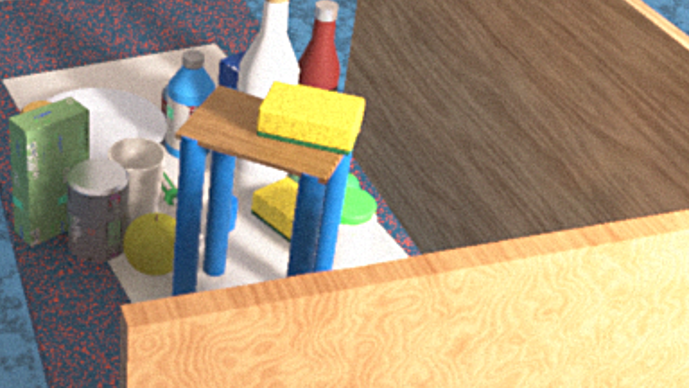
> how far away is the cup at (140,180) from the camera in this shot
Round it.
4 feet
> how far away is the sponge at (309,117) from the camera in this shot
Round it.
4 feet
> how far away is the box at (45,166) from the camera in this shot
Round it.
4 feet
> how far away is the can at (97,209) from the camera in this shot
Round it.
4 feet
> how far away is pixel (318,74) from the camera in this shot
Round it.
5 feet
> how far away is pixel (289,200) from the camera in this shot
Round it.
5 feet
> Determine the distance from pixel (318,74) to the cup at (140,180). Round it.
1 foot
